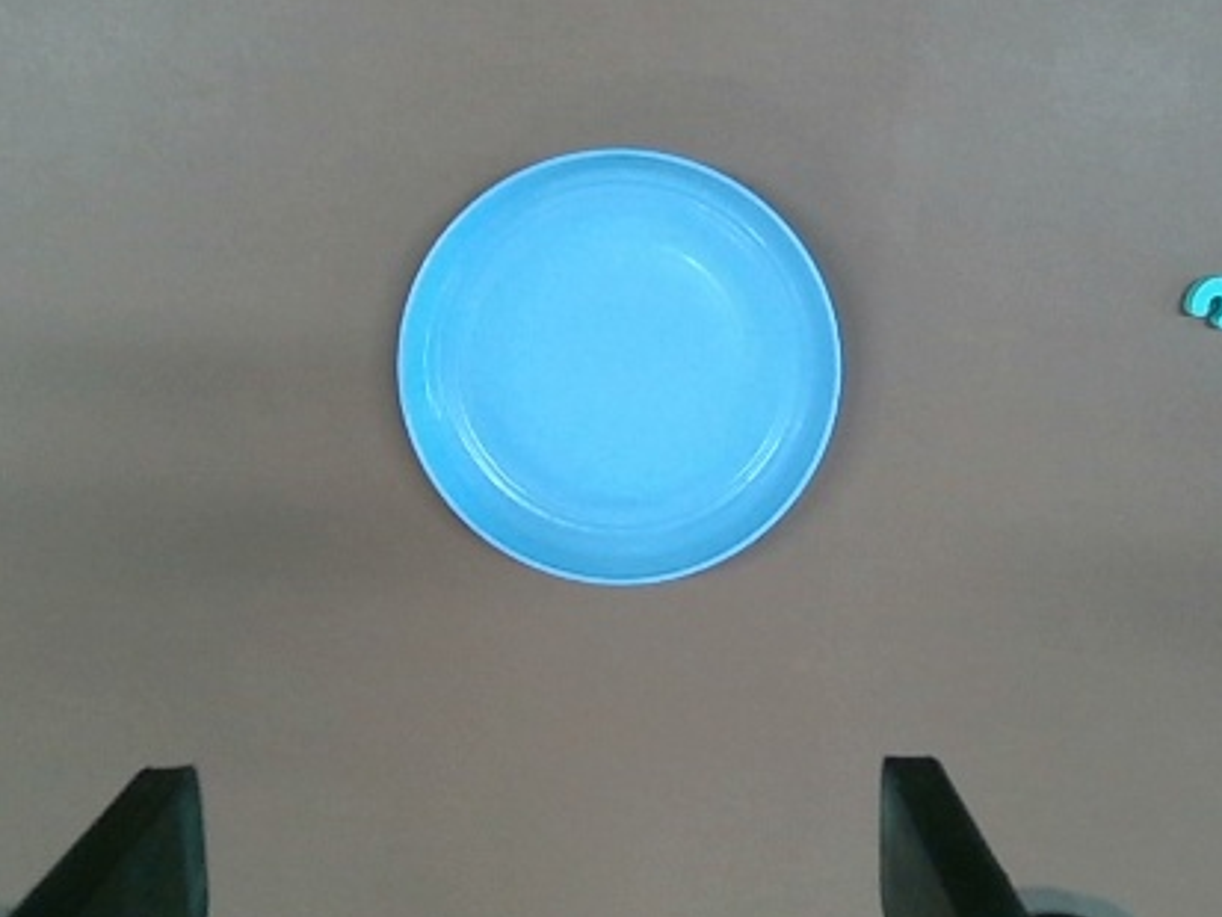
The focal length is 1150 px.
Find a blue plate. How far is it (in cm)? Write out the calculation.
Location: (622, 356)
Edge pixels: (400, 366), (838, 366)
Size in the image = 838 - 400 = 438 px
Real size ≈ 19.7 cm
Distance = focal length · real size / size in the image = 1150 · 19.7 / 438 = 51.7 cm
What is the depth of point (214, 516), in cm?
55.5
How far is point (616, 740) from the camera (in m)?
0.568
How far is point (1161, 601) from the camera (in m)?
0.550
